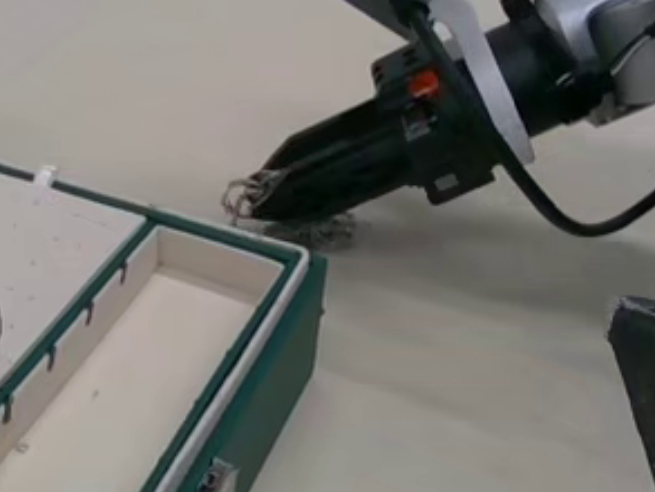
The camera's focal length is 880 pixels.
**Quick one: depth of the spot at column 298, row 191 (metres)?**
0.376 m

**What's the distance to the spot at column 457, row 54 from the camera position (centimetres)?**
33.2 cm

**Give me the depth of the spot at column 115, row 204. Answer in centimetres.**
31.9 cm

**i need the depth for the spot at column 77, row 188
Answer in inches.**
12.8 in

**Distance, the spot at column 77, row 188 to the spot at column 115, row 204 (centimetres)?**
1.8 cm

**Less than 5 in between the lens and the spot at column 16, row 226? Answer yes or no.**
no

